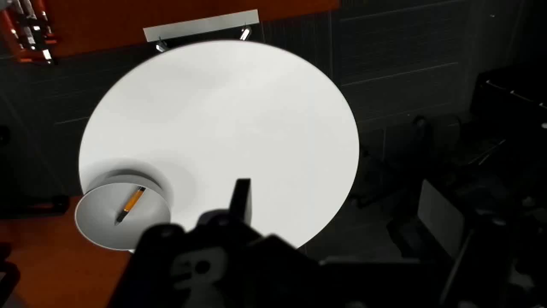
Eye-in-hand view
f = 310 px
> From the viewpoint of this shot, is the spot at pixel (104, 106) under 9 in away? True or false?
false
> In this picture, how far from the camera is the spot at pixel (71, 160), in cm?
It's 135.4 cm away.
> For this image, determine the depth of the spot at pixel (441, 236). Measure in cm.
Close to 14.0 cm.
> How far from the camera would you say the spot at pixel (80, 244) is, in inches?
Somewhere near 63.8 in.
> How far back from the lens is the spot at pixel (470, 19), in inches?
Close to 57.3 in.
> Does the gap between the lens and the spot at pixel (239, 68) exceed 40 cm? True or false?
true
